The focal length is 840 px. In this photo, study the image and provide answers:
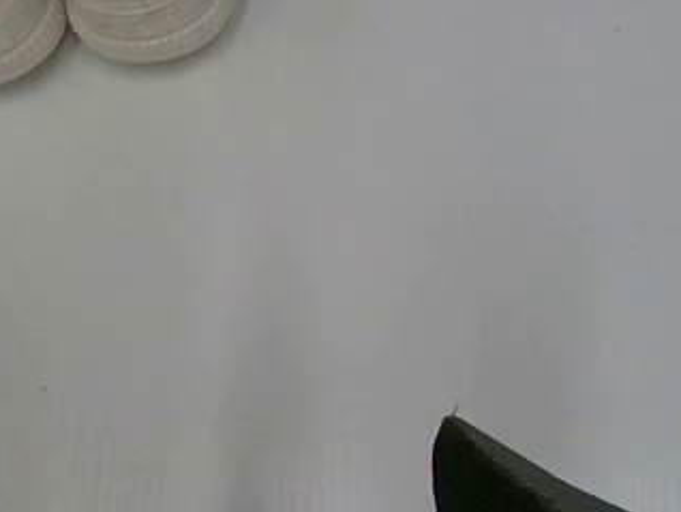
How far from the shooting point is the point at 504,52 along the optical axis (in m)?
0.386

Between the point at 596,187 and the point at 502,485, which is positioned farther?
the point at 596,187

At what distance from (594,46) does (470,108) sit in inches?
2.31

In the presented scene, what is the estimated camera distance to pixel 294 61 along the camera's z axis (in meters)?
0.391

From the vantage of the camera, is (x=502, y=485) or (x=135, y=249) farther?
(x=135, y=249)

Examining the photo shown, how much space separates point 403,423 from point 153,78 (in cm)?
19.6

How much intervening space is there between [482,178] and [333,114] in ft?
0.233

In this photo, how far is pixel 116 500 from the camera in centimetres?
32.7

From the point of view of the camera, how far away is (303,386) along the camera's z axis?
34.0 centimetres

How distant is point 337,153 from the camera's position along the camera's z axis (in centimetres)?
37.4

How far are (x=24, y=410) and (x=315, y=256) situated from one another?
5.56 inches

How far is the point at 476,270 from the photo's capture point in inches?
13.90

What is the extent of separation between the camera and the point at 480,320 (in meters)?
0.346

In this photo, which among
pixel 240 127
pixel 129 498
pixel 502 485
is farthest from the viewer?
pixel 240 127

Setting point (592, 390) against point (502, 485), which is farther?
point (592, 390)

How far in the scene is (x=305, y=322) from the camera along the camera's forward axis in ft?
1.145

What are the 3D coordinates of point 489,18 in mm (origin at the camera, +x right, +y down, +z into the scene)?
(64, -103, 392)

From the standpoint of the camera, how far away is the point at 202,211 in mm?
368

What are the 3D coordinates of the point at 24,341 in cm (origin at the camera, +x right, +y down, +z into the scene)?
(-13.8, 3.7, 35.2)

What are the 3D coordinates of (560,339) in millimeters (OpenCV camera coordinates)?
(85, 34, 342)

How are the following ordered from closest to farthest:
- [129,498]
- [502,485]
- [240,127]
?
[502,485], [129,498], [240,127]

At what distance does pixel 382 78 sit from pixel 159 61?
0.099m

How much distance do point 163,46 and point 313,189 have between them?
0.296 ft
